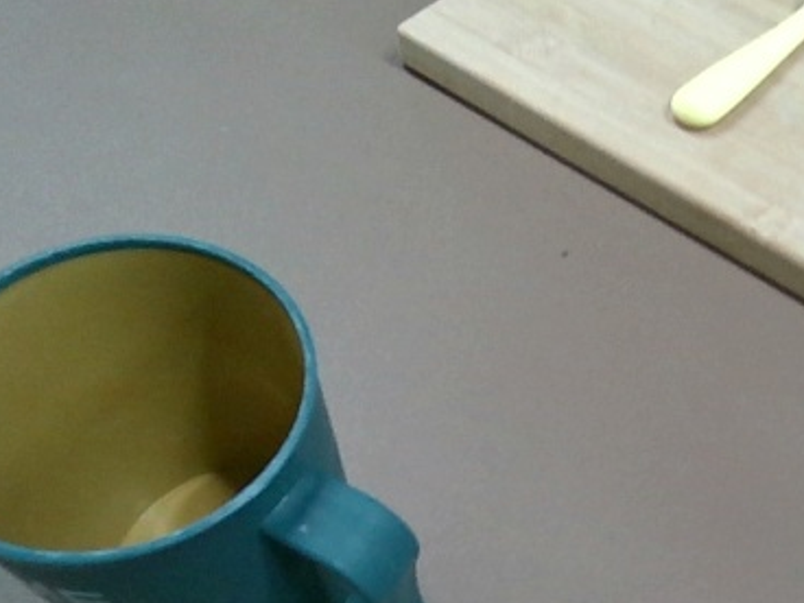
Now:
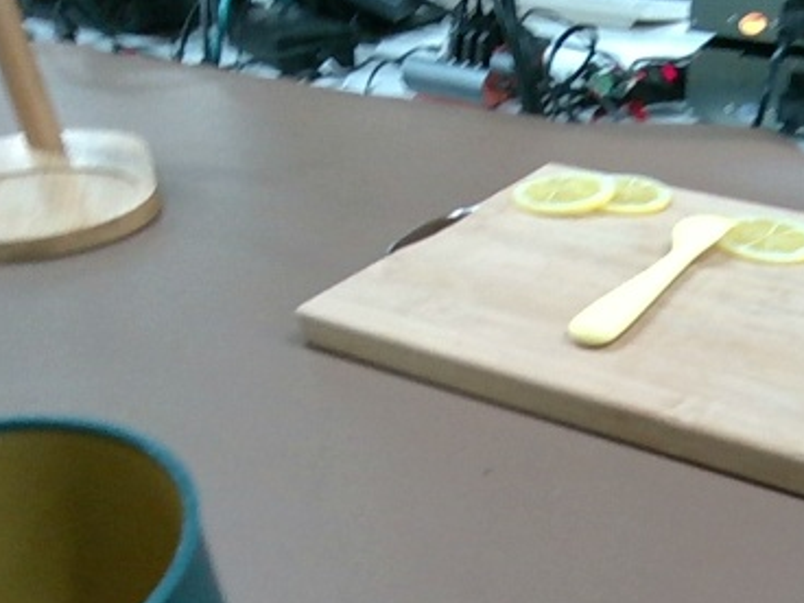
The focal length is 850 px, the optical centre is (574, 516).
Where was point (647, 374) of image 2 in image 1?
[739, 172]
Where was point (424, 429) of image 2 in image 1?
[511, 193]
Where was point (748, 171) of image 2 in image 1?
out of view
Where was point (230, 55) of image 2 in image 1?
out of view
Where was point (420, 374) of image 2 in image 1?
[515, 126]
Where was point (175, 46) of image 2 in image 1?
out of view
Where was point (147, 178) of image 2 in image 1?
out of view
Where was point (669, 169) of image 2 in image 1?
out of view
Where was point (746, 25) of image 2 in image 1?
out of view
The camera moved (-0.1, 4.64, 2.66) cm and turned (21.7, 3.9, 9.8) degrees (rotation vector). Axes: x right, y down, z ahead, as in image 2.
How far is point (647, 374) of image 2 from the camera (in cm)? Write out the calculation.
In image 1: (739, 172)
Lens distortion: small
Corrected for the turn = (739, 172) rotated by (-21.7, -3.9, -9.8) degrees = (640, 495)
Shift in y = 495 - 374 = 121 px
Pixels from centre = 495 - 516 = -21 px
Depth = (focal length * move down - pixels from centre * move ahead) / shift = (850 * 4.64 - (-21) * 2.66) / 121 = (3944 - (-55.86)) / 121 = 3999.86 / 121 = 33.1 cm
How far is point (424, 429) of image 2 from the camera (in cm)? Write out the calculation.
In image 1: (511, 193)
Lens distortion: small
Corrected for the turn = (511, 193) rotated by (-21.7, -3.9, -9.8) degrees = (433, 546)
Shift in y = 546 - 429 = 117 px
Pixels from centre = 546 - 516 = 30 px
Depth = (focal length * move down - pixels from centre * move ahead) / shift = (850 * 4.64 - 30 * 2.66) / 117 = (3944 - 79.8) / 117 = 3864.2 / 117 = 33.0 cm
